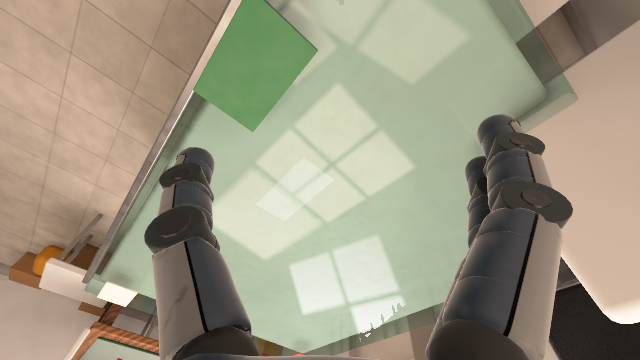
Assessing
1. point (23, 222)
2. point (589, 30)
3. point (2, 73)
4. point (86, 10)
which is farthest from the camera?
point (23, 222)

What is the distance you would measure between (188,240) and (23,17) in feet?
6.28

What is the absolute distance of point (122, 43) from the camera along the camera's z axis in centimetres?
127.0

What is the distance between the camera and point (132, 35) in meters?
1.25

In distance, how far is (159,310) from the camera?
6.3 cm

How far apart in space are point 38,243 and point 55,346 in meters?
1.07

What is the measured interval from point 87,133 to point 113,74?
496 mm

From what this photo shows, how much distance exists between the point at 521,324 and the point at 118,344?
2510 millimetres

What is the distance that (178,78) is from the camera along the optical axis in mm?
1361

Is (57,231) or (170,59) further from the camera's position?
(57,231)

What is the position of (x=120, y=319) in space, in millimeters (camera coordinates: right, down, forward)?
(-2270, 1587, 3036)

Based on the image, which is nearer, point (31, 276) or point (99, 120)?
point (99, 120)

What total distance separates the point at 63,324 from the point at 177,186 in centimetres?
395.6

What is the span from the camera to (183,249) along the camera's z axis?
0.236 ft

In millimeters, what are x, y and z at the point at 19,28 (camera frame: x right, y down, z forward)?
(-1415, -714, 1257)

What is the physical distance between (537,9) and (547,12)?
1.16 inches

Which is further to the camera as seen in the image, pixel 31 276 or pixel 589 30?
pixel 31 276

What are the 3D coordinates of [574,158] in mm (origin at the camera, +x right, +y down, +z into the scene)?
(427, -36, 448)

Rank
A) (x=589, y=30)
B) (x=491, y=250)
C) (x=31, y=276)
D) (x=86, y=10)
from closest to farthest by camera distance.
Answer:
(x=491, y=250), (x=589, y=30), (x=86, y=10), (x=31, y=276)

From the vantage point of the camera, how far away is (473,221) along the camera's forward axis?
0.299ft

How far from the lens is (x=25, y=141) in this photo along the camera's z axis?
1681 mm

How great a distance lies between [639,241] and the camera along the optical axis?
1.103 feet

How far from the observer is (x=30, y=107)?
1.52 meters
